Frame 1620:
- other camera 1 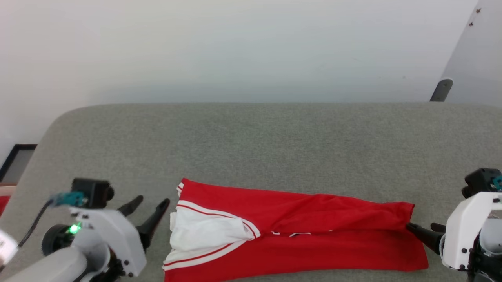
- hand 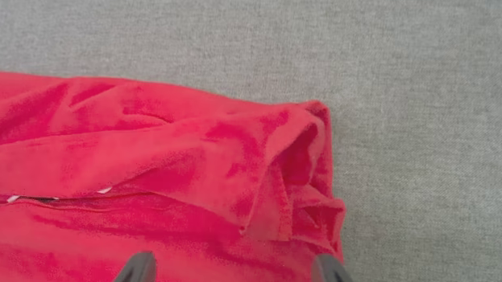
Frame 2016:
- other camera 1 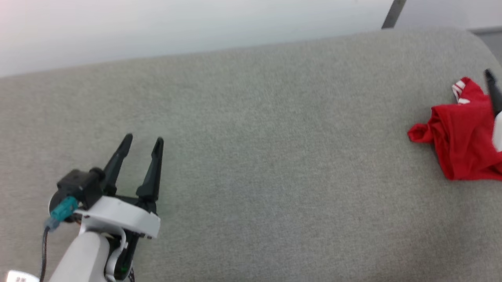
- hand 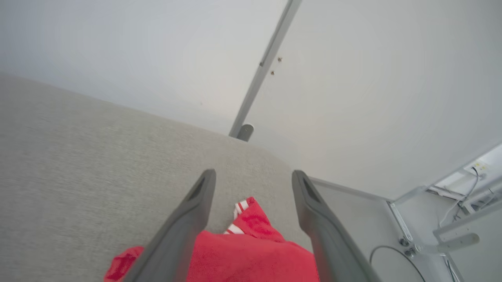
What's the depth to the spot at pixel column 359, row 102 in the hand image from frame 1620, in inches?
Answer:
8.2 inches
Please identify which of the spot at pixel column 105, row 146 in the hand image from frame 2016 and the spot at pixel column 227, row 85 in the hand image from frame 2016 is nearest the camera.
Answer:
the spot at pixel column 105, row 146 in the hand image from frame 2016
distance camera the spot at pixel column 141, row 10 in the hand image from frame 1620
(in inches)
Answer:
10.1 inches
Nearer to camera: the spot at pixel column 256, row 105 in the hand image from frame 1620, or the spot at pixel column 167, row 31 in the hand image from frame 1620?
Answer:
the spot at pixel column 256, row 105 in the hand image from frame 1620
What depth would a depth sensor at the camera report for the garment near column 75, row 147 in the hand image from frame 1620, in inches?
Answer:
8.3 inches
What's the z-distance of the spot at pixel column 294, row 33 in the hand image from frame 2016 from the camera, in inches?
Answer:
18.5 inches
